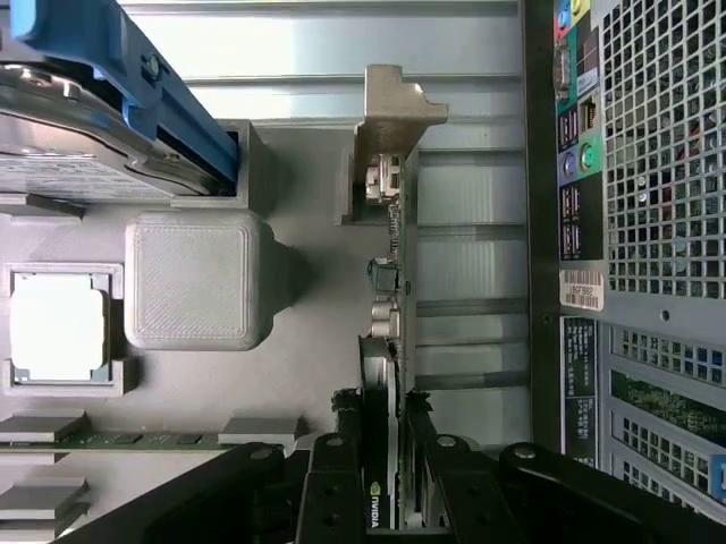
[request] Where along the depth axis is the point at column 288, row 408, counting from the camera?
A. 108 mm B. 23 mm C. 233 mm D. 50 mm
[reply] C. 233 mm
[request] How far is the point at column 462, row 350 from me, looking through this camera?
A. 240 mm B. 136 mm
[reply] A. 240 mm
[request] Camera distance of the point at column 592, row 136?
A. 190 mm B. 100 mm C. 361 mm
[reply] A. 190 mm
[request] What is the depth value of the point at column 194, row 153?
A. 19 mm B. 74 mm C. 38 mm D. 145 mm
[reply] D. 145 mm
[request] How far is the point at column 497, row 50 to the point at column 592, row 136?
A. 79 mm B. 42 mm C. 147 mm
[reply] A. 79 mm
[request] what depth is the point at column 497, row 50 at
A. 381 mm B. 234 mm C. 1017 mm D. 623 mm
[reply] B. 234 mm
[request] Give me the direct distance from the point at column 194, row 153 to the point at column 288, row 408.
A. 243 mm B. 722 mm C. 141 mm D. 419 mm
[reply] C. 141 mm
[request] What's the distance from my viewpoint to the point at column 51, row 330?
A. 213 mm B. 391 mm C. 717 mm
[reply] A. 213 mm
